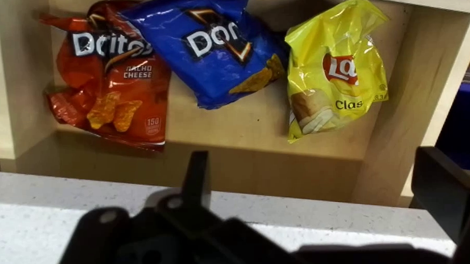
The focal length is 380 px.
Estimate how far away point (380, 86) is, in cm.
37.1
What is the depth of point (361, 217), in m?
0.306
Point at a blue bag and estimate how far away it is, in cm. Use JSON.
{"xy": [216, 42], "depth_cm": 30.8}
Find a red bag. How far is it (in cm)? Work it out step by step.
Position in the image: (113, 84)
Edge pixels: (103, 0), (110, 140)
Apparent size = sqrt((110 - 103)^2 + (140 - 0)^2) = 140 px
Physical size ≈ 13.3 cm
Distance = focal length * physical size / apparent size = 380 * 13.3 / 140 = 36.1 cm
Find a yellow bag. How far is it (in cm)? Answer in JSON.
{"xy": [338, 68], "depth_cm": 33.3}
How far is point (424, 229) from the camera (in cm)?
30.4
